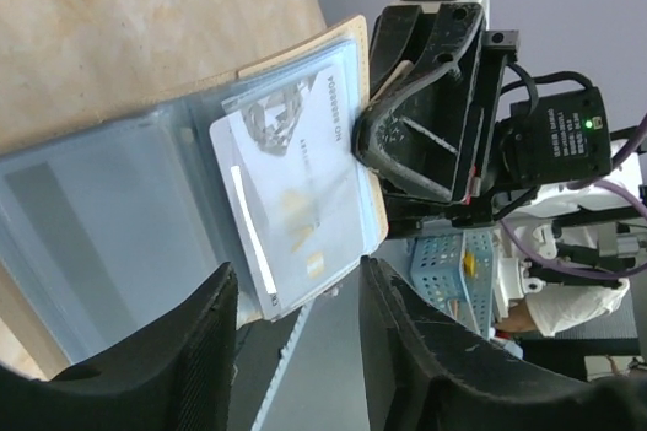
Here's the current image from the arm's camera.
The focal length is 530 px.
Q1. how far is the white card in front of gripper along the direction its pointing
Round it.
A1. 4 cm.

